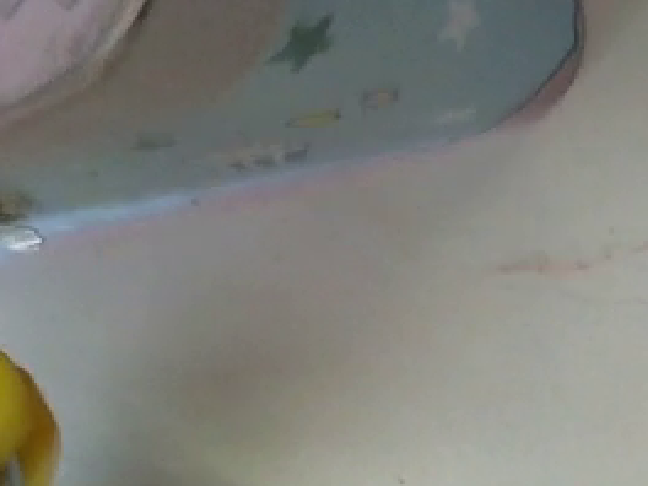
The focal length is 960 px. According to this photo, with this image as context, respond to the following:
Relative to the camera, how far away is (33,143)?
0.102 m

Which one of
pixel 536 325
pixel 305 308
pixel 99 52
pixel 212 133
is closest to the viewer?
pixel 99 52

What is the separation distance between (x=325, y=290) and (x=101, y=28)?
3.27 inches

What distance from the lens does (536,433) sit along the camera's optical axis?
0.438ft

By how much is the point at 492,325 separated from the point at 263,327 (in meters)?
0.045

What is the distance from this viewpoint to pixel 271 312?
0.167 m

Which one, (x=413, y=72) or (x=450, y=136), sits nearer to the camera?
(x=413, y=72)

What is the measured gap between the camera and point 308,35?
0.315ft

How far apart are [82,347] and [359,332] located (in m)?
0.077

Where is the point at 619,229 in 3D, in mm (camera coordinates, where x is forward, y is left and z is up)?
(126, -37, 2)

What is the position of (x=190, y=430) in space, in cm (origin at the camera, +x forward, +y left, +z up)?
(18.1, 2.6, -3.6)

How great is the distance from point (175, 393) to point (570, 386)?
0.269 ft

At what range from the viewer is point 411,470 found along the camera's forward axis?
0.148 m

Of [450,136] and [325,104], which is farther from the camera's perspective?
[450,136]

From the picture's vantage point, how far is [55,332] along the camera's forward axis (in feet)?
0.691

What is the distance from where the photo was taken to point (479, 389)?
0.139m

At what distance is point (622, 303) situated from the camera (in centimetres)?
12.5

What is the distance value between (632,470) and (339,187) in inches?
2.41

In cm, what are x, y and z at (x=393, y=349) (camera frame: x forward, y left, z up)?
(14.9, -1.1, -1.7)

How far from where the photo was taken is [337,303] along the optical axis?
15.7 centimetres

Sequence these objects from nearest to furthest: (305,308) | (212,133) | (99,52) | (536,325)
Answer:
(99,52)
(212,133)
(536,325)
(305,308)

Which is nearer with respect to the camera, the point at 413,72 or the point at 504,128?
the point at 413,72

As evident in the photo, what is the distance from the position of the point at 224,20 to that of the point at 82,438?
0.140 m
